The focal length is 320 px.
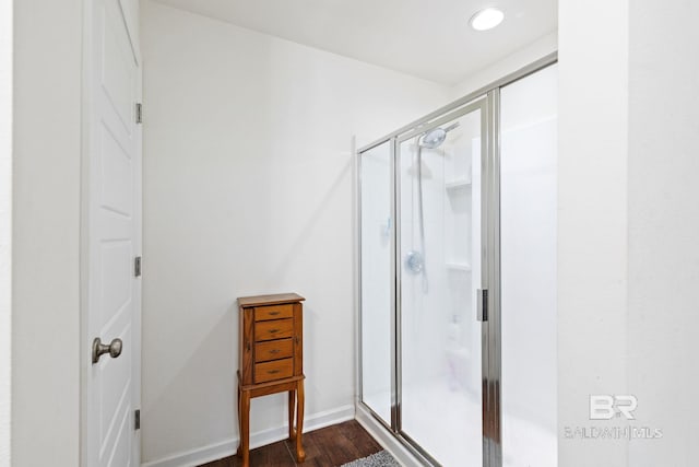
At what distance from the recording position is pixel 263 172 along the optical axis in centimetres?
196

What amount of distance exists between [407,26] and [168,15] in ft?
4.45

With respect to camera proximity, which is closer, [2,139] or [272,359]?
[2,139]

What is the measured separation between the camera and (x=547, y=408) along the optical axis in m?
1.34

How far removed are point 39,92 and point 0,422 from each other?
0.54 m

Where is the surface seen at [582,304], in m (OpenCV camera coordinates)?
(0.47, 0.14, 0.64)

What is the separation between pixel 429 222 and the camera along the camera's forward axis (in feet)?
5.52

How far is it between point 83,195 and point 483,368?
1438mm

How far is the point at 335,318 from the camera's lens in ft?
7.11

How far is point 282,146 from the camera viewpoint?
202 cm

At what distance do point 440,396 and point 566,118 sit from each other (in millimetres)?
1445

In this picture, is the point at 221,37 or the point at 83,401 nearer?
the point at 83,401

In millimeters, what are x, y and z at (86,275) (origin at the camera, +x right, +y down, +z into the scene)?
(-644, 102, 773)

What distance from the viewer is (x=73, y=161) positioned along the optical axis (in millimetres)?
722

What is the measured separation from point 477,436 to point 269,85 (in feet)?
7.14

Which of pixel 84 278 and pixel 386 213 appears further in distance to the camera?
pixel 386 213

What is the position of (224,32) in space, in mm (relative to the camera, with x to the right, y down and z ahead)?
(-735, -1182, 1854)

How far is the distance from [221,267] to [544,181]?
1750mm

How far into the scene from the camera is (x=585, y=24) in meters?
0.63

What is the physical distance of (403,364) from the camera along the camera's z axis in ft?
6.12

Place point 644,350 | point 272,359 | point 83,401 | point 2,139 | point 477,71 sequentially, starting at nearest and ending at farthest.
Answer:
1. point 2,139
2. point 644,350
3. point 83,401
4. point 272,359
5. point 477,71

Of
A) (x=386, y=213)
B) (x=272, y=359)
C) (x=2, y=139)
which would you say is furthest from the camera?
(x=386, y=213)

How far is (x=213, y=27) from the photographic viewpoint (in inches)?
71.9
